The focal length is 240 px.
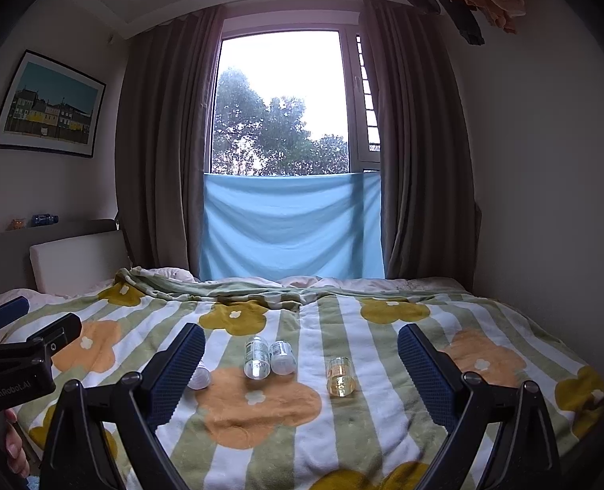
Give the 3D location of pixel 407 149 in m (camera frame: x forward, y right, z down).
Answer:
(1.100, 0.538, -0.496)

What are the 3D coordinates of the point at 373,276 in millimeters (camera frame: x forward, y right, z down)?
(1412, 432, 188)

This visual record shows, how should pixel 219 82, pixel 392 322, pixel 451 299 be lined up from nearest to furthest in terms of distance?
pixel 392 322 → pixel 451 299 → pixel 219 82

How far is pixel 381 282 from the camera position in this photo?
1127 millimetres

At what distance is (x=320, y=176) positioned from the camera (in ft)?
4.460

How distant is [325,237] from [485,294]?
3.222ft

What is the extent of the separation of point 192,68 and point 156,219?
36.36 inches

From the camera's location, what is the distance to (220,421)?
1.162ft

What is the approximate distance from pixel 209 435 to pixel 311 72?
1768mm

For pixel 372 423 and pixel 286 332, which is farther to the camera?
pixel 286 332

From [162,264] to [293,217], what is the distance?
0.790 meters

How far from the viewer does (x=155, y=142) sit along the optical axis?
1111mm

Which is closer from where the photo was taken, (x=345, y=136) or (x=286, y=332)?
(x=286, y=332)

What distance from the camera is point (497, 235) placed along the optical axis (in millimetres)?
931

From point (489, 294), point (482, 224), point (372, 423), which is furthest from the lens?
point (482, 224)

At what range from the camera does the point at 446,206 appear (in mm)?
1167

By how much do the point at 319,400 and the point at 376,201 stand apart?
1161 millimetres

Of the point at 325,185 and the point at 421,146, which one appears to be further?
the point at 325,185

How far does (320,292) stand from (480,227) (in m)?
0.968

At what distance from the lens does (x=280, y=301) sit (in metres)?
0.891

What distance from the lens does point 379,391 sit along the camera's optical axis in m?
0.436

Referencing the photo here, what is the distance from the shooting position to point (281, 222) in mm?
1381

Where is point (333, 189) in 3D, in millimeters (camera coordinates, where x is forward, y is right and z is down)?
(1363, 181, -318)
